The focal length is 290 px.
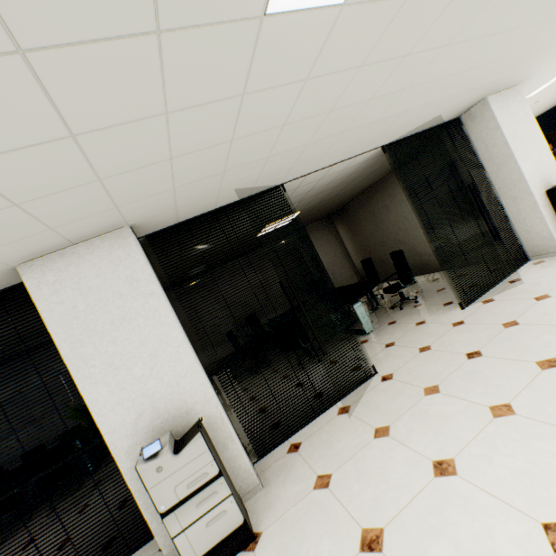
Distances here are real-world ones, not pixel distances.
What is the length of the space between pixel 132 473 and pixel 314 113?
3.63 m

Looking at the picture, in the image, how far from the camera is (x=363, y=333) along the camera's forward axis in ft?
19.3

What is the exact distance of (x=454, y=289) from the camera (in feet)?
19.1

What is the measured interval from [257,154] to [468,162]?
4.63 m

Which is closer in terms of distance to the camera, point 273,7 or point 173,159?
point 273,7

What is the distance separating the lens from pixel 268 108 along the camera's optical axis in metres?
2.12

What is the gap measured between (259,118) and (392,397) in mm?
3216

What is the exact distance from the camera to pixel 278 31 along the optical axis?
1493 mm

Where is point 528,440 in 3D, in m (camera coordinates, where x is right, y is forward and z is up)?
(1.81, 2.06, -1.17)

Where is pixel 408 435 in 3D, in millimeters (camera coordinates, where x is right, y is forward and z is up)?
(1217, 2668, -1464)

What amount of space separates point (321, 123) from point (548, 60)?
4743mm

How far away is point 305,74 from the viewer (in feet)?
6.37

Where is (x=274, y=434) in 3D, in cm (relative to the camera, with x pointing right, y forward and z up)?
(-4, 358, -194)

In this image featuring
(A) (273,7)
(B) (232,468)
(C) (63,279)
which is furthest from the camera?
(B) (232,468)

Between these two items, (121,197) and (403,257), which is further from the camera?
(403,257)

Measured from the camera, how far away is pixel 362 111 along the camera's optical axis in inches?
117

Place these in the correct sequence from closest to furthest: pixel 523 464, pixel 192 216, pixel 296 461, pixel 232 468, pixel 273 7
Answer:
1. pixel 273 7
2. pixel 523 464
3. pixel 232 468
4. pixel 296 461
5. pixel 192 216

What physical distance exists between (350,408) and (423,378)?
3.12 ft

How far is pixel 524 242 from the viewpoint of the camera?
17.5 feet

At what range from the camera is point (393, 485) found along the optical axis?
7.39ft

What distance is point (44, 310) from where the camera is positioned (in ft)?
8.62

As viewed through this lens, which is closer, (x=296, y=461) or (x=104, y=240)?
(x=104, y=240)

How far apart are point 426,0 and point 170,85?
1.70 meters
